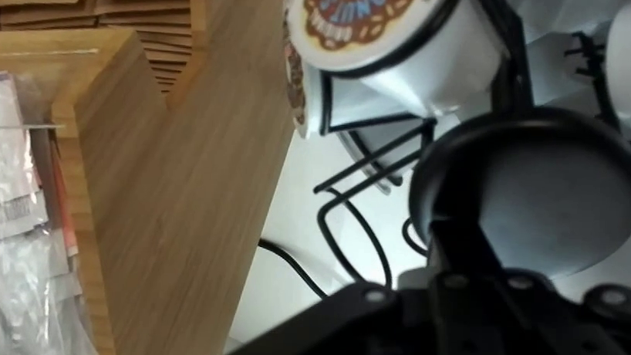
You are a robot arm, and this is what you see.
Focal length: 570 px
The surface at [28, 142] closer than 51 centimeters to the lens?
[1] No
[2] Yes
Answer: [2]
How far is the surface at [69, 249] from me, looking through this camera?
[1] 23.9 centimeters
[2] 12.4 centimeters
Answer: [1]
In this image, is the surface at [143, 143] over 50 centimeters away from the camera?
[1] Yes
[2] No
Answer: [2]
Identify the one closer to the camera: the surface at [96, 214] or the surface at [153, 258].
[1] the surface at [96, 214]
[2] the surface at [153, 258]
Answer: [1]
